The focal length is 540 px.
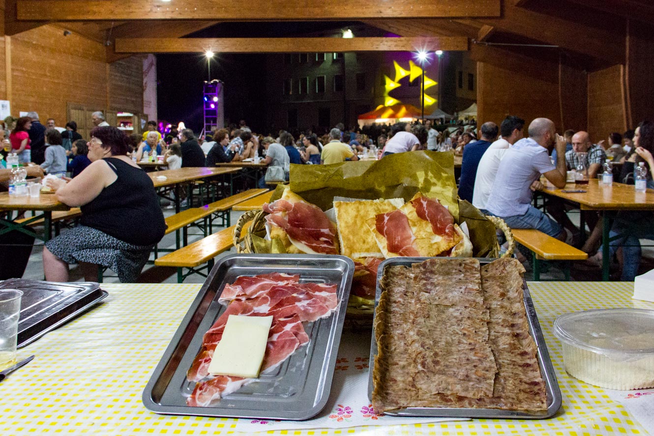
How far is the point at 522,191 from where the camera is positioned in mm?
4035

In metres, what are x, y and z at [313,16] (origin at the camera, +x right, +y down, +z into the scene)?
(-0.24, -3.79, 10.10)

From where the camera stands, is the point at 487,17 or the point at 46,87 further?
the point at 46,87

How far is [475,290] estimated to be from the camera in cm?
102

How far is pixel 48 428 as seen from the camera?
80cm

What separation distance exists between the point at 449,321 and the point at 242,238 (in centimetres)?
74

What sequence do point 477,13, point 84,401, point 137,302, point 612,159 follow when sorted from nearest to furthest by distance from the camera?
point 84,401
point 137,302
point 612,159
point 477,13

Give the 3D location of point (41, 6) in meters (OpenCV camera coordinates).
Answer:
(-5.49, -4.08, 10.34)

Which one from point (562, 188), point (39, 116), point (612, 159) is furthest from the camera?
point (39, 116)

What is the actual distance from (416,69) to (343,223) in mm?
27354

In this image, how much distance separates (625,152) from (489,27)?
19.6 feet

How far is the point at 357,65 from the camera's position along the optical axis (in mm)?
30219

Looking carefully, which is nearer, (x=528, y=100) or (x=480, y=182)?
(x=480, y=182)

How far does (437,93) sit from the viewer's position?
2720 centimetres

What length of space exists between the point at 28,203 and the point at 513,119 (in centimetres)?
415

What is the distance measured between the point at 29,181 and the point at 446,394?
14.4ft

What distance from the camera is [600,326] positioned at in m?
1.01

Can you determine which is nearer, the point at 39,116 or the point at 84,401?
the point at 84,401

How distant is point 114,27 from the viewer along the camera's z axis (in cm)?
1422

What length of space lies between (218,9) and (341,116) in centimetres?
2055

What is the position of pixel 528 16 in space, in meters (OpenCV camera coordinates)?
(3.82, -3.81, 10.19)

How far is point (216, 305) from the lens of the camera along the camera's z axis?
3.67 feet

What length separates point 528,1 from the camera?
32.0ft
